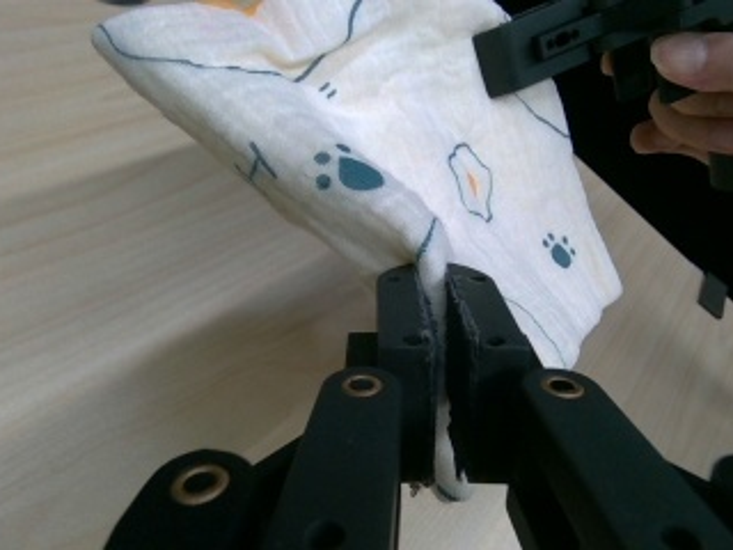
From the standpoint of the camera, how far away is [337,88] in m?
0.15

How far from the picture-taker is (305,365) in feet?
0.75

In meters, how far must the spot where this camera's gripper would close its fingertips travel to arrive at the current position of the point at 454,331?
0.02

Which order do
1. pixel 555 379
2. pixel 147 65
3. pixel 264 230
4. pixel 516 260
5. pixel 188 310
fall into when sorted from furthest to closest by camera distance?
pixel 264 230 → pixel 188 310 → pixel 516 260 → pixel 147 65 → pixel 555 379

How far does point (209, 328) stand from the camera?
8.76 inches

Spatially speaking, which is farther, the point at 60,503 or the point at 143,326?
the point at 143,326

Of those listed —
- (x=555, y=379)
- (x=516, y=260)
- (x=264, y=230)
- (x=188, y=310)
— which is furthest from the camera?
(x=264, y=230)

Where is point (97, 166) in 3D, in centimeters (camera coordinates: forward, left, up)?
(24.8, 13.1, 5.3)

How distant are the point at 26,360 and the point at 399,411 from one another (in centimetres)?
18.2

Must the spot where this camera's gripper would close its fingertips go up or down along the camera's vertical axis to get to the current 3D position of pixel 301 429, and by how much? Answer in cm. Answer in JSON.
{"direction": "down", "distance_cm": 5.8}

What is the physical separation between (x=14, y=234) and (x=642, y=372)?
34.7 centimetres

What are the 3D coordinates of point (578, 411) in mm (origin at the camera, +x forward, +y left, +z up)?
(64, -28, -18)

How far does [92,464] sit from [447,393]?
149 mm

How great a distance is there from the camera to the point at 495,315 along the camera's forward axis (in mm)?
86

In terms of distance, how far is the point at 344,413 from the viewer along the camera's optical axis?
6.5 cm

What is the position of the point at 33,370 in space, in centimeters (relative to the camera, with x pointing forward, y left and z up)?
(19.0, 12.4, -3.6)

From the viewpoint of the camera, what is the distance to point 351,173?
0.10m

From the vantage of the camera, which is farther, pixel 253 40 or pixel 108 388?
pixel 108 388

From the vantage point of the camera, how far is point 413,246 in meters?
0.10

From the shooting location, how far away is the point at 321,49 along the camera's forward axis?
148mm

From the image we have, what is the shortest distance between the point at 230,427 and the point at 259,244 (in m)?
0.09

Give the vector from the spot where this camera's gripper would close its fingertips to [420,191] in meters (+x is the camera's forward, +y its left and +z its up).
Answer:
(0.043, -0.003, 0.034)

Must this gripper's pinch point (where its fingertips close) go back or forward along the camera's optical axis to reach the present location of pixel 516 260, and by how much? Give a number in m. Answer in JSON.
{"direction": "forward", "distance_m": 0.057}

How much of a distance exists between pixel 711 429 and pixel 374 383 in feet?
1.07

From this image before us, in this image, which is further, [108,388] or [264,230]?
[264,230]

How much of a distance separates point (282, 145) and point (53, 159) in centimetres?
19.6

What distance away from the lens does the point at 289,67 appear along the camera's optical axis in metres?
0.13
